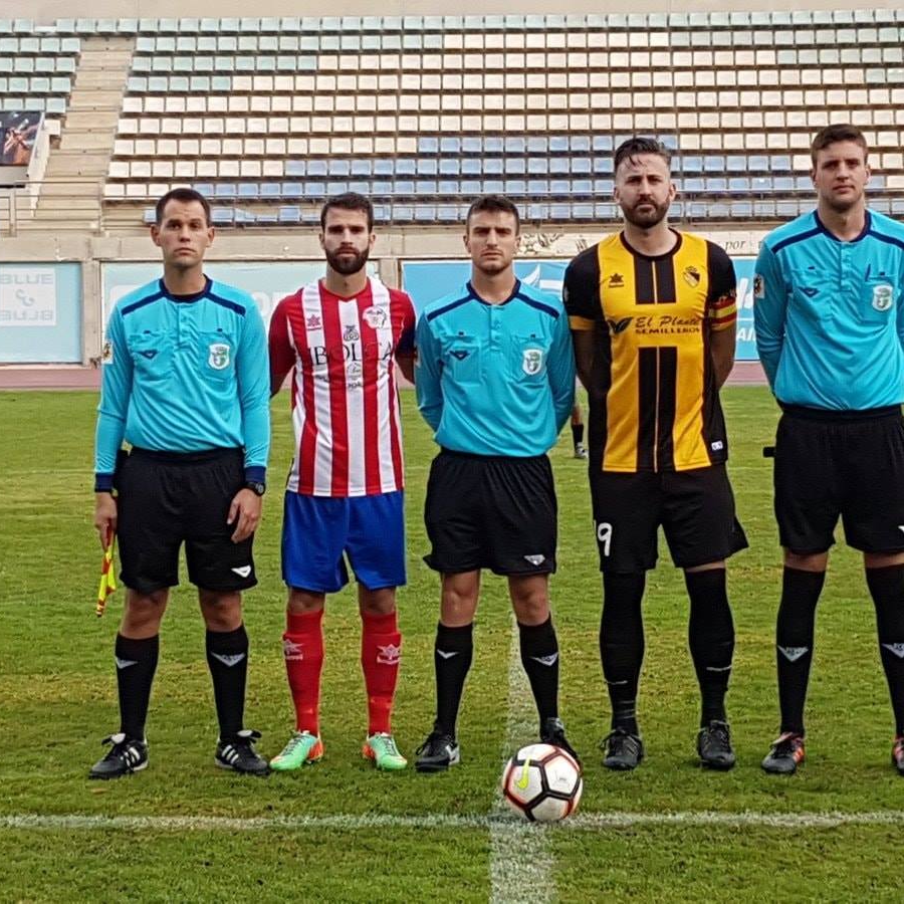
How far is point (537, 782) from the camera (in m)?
3.918
